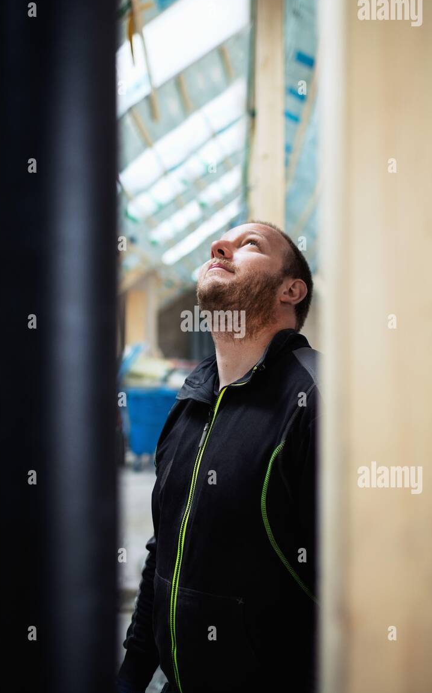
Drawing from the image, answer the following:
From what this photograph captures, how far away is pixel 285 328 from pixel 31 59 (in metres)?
0.67

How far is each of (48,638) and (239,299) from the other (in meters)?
0.68

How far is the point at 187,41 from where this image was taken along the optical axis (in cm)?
319

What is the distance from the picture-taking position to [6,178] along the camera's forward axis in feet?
1.87

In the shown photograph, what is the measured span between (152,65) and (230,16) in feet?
1.61

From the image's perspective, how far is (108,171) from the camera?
0.55 m

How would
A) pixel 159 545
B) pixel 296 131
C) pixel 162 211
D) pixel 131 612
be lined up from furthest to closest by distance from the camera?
pixel 162 211 > pixel 296 131 > pixel 131 612 > pixel 159 545

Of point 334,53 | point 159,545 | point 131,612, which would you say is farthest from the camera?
point 131,612

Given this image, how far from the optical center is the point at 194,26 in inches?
122

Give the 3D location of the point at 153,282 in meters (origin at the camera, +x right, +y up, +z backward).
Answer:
(-1.19, 1.22, -11.03)

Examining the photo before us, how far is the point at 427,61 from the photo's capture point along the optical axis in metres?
0.52

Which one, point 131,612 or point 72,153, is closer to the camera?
point 72,153

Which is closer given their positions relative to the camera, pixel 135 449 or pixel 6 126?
pixel 6 126

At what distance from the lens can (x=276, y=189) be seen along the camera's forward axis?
2361mm

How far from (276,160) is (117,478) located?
2.06 meters

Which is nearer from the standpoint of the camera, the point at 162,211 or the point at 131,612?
the point at 131,612

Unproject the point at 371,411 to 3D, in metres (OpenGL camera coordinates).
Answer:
(0.14, -0.06, -0.50)

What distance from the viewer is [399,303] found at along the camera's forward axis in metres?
0.52

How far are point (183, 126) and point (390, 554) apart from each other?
420cm

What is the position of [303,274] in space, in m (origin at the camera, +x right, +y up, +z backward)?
(0.18, 0.15, -1.21)

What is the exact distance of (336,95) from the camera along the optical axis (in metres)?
0.51

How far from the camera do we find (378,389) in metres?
0.51

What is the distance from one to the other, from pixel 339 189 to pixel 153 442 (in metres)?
4.18
